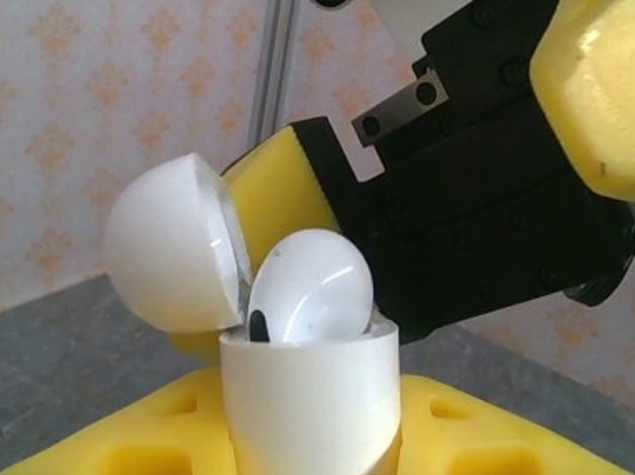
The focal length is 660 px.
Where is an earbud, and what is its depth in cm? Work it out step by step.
Position in the image: (310, 295)
Edge pixels: (252, 286), (372, 286)
Size in pixels = 372 - 252 = 120 px
True size ~ 1.4 cm
Depth = focal length * true size / size in pixels = 660 * 1.4 / 120 = 7.7 cm
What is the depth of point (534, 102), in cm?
14.5
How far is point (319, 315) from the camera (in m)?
0.072
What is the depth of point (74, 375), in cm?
60.1
